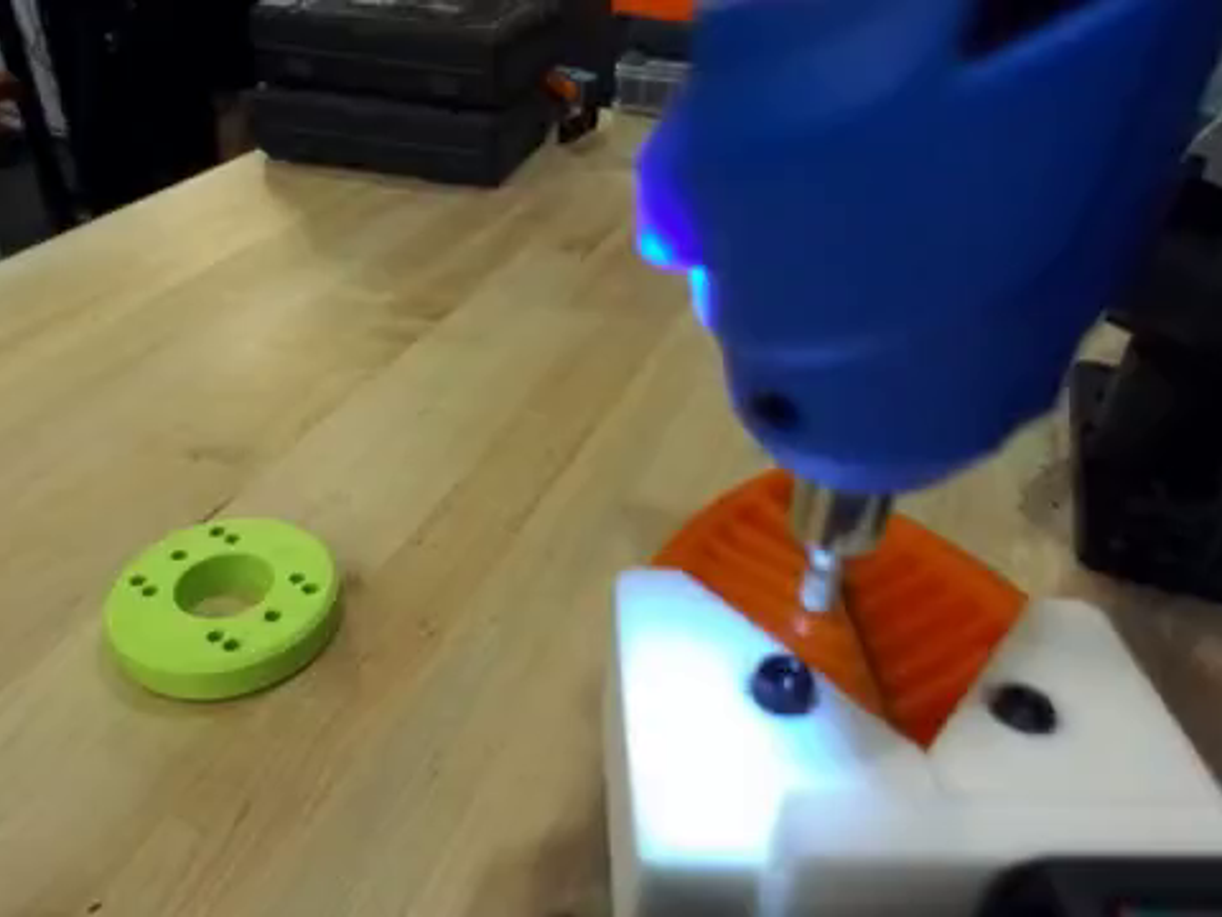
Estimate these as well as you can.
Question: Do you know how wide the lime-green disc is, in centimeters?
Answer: 8.5

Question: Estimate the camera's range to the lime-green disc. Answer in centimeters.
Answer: 38.5

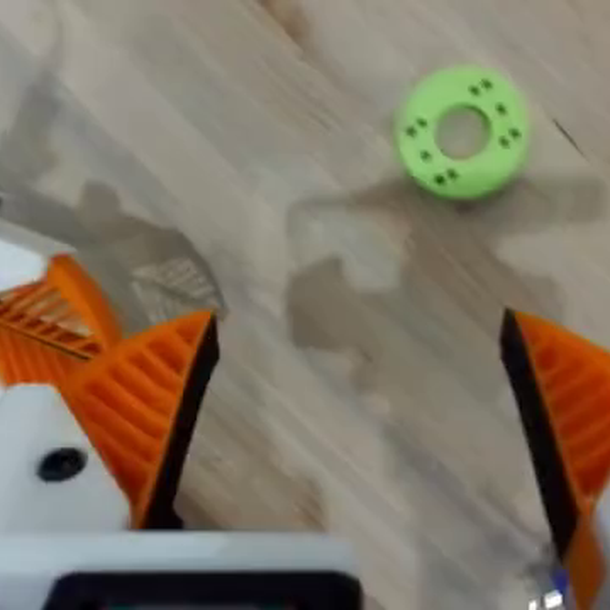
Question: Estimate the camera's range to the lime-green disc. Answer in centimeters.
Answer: 41.1

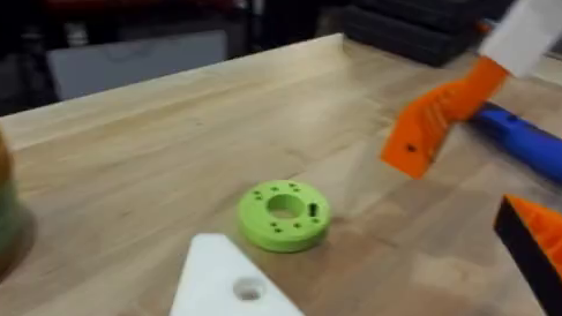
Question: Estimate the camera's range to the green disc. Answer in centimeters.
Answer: 42.7

